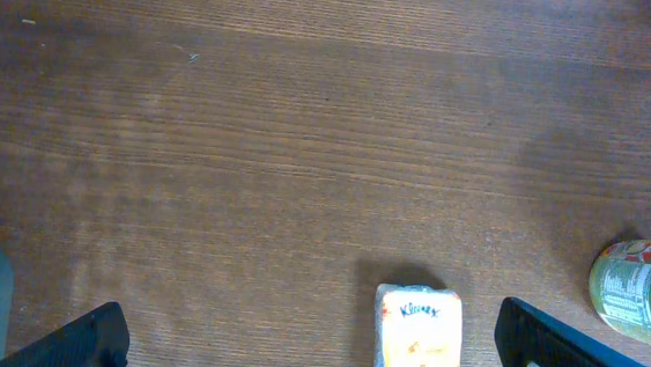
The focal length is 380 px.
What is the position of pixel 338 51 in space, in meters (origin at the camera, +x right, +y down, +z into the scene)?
(0.009, -0.098, 0.281)

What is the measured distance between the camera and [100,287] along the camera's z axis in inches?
10.11

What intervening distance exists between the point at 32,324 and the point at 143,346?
0.080 metres

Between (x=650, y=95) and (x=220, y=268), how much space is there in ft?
1.122

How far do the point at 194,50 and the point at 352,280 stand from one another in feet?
0.670

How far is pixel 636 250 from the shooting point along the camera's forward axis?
24.3 cm

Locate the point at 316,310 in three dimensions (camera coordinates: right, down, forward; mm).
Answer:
(-7, 89, 261)

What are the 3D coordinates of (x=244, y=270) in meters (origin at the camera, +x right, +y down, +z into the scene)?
(-0.057, 0.061, 0.262)

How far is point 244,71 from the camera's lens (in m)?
0.277

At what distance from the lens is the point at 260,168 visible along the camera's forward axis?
10.63 inches

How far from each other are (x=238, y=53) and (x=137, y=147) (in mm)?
101

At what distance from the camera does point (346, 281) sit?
0.264m

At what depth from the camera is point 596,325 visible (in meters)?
0.267

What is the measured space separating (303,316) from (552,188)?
0.202 metres

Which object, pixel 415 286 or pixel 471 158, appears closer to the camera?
pixel 415 286

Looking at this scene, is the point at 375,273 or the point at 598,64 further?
the point at 598,64

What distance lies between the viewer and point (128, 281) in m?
0.258

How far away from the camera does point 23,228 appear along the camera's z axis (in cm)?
25.9

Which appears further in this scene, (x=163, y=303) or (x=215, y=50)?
(x=215, y=50)

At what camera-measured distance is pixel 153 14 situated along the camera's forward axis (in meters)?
0.279

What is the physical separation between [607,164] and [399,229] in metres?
0.162
